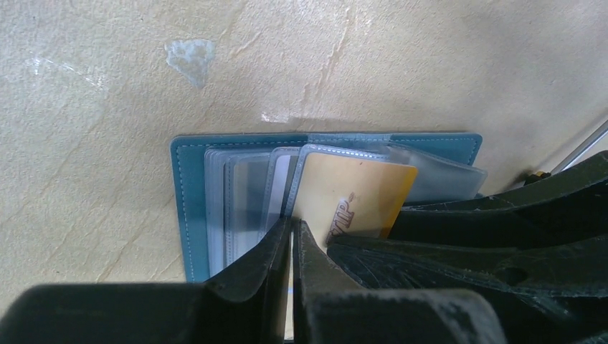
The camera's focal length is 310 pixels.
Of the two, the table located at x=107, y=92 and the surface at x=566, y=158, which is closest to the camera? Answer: The table located at x=107, y=92
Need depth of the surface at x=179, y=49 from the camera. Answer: 10.7 centimeters
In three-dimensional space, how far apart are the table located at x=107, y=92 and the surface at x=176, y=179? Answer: 4.2 centimeters
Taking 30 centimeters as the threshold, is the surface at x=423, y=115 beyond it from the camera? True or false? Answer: False
